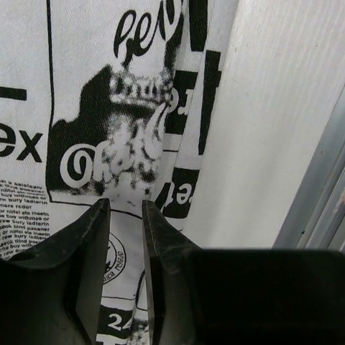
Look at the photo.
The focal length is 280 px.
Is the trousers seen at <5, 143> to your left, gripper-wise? Yes.
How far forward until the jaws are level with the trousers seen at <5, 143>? 2.2 centimeters.
